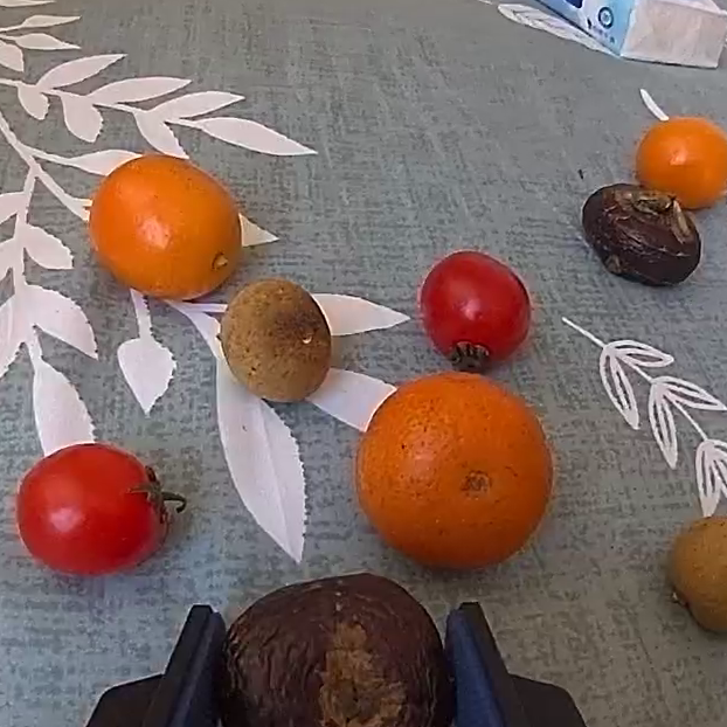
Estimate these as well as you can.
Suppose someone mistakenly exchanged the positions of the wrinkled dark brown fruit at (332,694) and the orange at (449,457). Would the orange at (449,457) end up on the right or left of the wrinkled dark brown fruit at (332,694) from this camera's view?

left

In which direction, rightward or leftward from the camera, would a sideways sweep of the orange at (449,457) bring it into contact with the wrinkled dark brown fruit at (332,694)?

leftward

